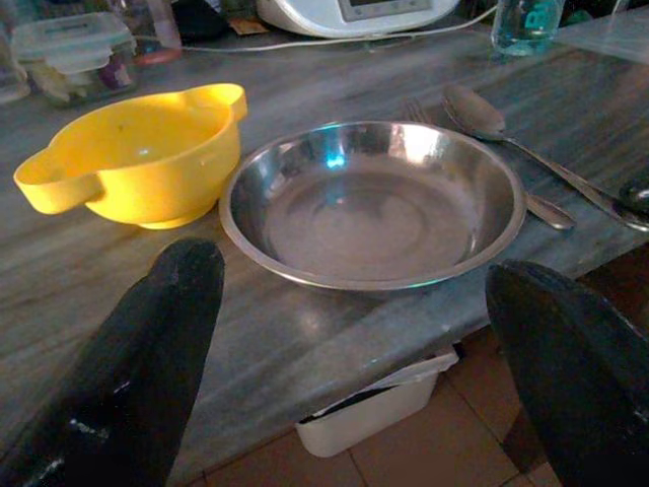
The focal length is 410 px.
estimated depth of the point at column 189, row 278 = 8 centimetres.
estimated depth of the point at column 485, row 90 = 39 centimetres.
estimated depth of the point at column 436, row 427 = 85 centimetres.
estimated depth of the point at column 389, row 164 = 28 centimetres.
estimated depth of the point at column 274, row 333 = 19 centimetres.
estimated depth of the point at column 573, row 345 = 7 centimetres.
